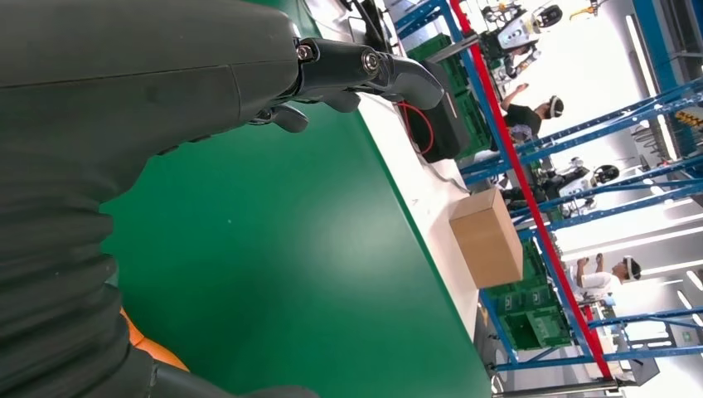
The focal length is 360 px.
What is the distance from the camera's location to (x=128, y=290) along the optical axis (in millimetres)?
238
